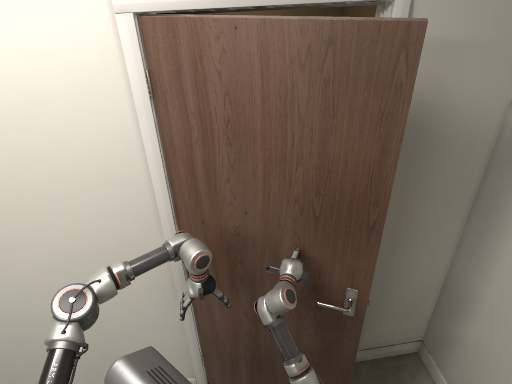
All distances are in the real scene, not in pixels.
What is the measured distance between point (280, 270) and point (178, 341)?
97.9cm

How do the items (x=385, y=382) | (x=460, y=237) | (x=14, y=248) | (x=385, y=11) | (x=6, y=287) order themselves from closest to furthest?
1. (x=385, y=11)
2. (x=14, y=248)
3. (x=6, y=287)
4. (x=460, y=237)
5. (x=385, y=382)

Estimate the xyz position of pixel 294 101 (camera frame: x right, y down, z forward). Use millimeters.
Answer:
(110, -259, 1018)

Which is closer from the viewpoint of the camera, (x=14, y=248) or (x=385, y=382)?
(x=14, y=248)

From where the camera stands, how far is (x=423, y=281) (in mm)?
1908

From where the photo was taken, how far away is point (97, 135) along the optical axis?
121.1 cm

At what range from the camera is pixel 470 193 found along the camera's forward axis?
63.55 inches

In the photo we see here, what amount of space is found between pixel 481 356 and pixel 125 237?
1737mm

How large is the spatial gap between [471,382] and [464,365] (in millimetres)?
78

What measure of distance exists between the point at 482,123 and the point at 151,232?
4.604 ft

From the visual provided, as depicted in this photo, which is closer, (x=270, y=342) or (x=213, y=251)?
(x=213, y=251)

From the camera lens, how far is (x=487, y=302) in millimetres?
1625

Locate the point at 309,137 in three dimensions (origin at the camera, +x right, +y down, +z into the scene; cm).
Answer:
(15.9, -16.2, 106.1)

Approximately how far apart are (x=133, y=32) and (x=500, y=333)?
187.6cm

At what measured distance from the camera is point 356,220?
1.16 m

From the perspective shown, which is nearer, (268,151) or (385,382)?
(268,151)

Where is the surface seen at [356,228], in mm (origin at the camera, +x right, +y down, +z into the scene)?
(333, 121, 1179)

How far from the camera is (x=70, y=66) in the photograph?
1083 mm

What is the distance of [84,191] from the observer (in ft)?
4.32

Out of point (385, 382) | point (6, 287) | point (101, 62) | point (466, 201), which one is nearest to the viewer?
point (101, 62)

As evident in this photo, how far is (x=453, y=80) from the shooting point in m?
1.30

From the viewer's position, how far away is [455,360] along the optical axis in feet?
6.25

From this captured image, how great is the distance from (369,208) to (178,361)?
1.45 m
